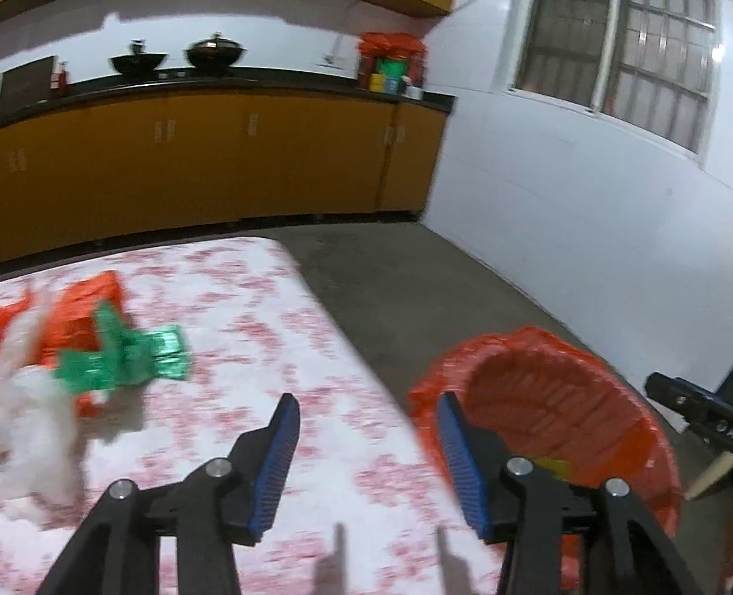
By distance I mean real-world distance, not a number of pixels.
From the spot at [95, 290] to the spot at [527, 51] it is 7.1 feet.
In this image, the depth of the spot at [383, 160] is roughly 5.9 feet.
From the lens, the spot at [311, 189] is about 5.6 feet away.
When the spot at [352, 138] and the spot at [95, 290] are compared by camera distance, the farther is the spot at [352, 138].
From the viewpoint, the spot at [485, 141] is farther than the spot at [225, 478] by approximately 5.2 feet.
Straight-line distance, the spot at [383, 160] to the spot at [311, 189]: 1.4 feet.
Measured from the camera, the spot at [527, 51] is 4.7 feet away.
